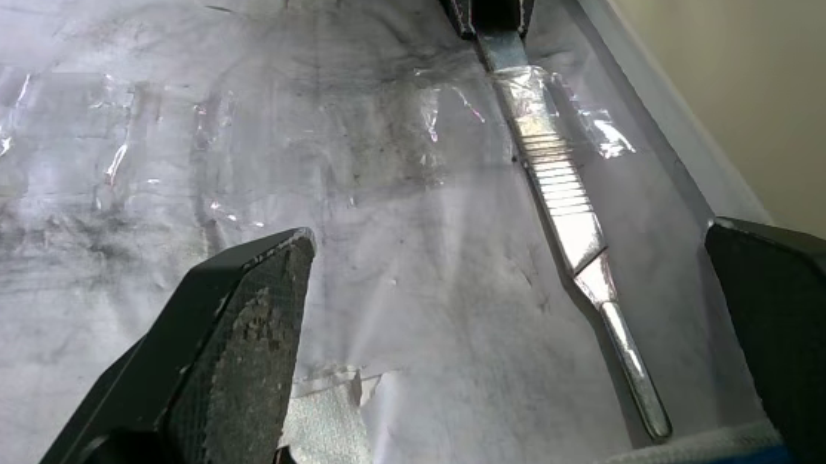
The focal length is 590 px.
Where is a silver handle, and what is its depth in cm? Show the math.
Pixel: (648, 400)
Edge pixels: (605, 302), (664, 440)
Apparent size = √((664 − 605)² + (440 − 302)²) = 150 px
Actual size ≈ 2.2 cm
Depth = focal length × actual size ÷ apparent size = 590 × 2.2 ÷ 150 = 8.7 cm
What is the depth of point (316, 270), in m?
0.103
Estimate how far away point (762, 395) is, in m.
0.079
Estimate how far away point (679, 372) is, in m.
0.088
